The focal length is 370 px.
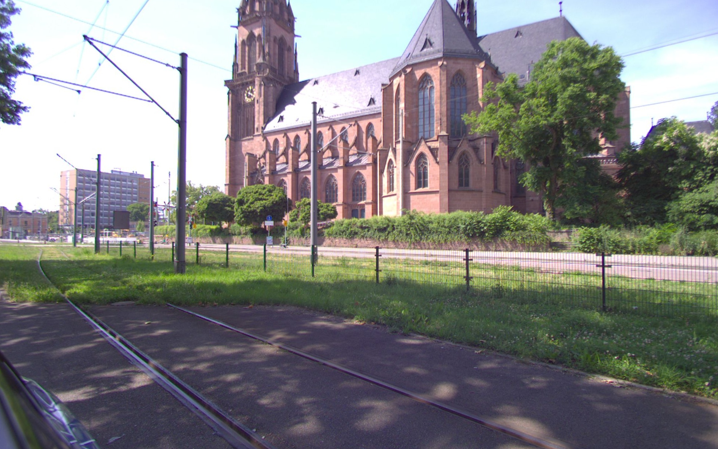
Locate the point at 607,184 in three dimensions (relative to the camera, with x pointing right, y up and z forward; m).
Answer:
(21.90, 3.42, 33.29)

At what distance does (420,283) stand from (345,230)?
1140 inches

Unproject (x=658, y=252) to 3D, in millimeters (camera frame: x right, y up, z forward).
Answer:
(19653, -1784, 24823)

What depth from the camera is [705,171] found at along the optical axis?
26.2m

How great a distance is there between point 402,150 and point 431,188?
229 inches

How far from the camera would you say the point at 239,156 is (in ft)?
253

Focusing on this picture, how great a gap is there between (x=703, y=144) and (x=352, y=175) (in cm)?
4074

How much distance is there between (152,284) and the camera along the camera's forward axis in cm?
1033

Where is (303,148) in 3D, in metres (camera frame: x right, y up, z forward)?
(-9.79, 13.05, 66.12)

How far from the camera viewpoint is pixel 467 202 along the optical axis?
40286 mm

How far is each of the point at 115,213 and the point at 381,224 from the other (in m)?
51.1

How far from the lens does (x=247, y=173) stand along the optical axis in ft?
220

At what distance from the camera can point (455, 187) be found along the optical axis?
40.1m

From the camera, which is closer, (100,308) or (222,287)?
(100,308)

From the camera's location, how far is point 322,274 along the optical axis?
530 inches

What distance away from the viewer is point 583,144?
33.6 metres

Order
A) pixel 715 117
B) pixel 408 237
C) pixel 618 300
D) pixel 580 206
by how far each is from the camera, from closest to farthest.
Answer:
pixel 618 300
pixel 580 206
pixel 408 237
pixel 715 117

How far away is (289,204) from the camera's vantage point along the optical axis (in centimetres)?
5030

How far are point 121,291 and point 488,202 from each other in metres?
37.0

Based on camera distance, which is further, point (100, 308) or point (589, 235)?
point (589, 235)

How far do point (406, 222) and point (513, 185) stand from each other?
19.3 m

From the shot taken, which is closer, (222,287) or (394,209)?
(222,287)

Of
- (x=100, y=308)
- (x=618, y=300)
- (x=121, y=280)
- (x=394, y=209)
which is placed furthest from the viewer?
(x=394, y=209)
